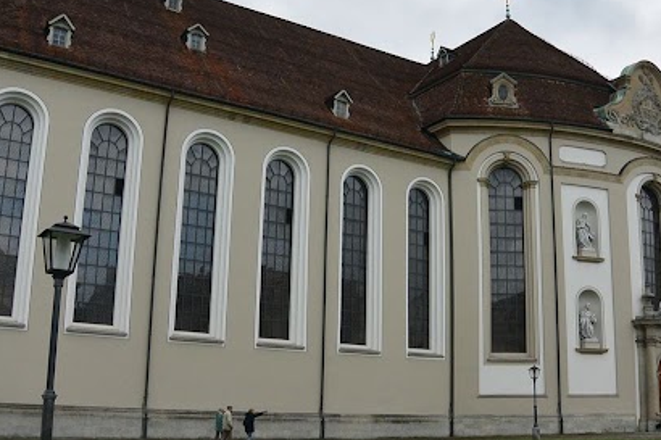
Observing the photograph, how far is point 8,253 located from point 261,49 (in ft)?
47.3

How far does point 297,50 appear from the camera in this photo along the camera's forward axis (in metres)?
39.3

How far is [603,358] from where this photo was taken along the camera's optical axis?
37.2 metres

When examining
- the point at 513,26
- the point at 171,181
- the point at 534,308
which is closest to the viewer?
the point at 171,181

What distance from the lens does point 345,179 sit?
34.9 meters

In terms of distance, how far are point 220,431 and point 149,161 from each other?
922cm

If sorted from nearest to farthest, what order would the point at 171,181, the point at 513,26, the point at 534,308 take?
the point at 171,181 < the point at 534,308 < the point at 513,26

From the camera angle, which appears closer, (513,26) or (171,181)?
(171,181)

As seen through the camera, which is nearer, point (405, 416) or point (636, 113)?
point (405, 416)

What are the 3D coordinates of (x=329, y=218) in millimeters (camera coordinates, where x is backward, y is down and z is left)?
(-33644, -62, 21)

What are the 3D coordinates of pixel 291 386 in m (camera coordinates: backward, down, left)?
(-31.52, 5.82, 1.37)

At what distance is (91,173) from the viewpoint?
1160 inches

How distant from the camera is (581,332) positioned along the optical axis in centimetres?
3710

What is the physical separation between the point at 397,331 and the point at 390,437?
158 inches

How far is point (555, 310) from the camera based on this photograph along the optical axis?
3675cm

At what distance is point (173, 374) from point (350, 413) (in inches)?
276

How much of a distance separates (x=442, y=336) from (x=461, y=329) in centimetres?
87

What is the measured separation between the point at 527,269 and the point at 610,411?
22.6 feet

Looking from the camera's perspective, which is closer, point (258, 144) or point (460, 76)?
point (258, 144)

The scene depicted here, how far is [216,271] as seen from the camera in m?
30.9

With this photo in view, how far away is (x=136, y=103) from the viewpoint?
1198 inches

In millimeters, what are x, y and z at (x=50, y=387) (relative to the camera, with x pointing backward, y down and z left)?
(-11342, 2067, 3436)

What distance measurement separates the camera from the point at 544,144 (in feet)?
126
